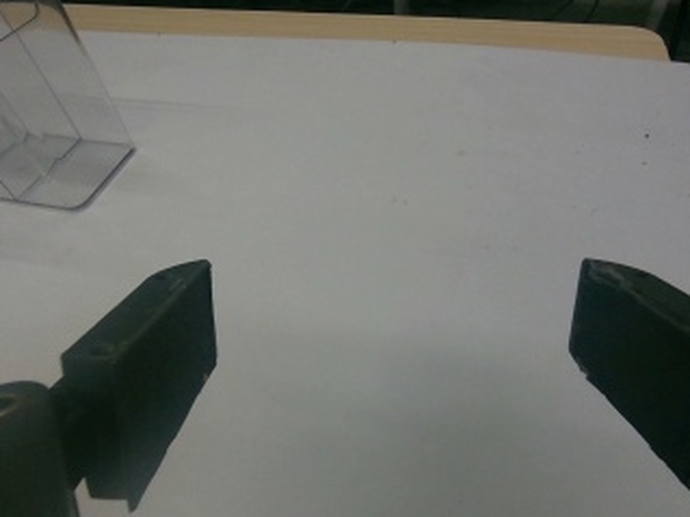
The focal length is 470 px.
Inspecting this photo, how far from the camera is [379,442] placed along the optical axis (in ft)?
0.532

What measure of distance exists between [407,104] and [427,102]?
1.2cm

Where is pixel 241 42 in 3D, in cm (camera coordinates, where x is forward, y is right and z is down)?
(36.8, -8.1, -17.0)

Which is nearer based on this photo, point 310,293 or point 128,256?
point 310,293

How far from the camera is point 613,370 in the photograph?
88 mm

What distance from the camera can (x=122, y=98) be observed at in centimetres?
32.8

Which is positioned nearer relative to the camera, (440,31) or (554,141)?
(554,141)

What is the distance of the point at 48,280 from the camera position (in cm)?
22.5

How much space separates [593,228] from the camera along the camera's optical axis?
0.215 metres

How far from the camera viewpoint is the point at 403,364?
0.592 feet

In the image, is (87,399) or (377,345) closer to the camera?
(87,399)

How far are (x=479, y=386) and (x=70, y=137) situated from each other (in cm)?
24.3

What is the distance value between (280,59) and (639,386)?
327mm

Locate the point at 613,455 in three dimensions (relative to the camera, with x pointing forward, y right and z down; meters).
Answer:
(0.153, 0.088, 0.065)

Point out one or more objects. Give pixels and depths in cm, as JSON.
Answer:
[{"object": "box", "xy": [11, 117], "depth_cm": 21.6}]

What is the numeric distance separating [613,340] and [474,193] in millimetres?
158

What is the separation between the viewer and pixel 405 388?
0.174 meters

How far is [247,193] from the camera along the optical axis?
252mm
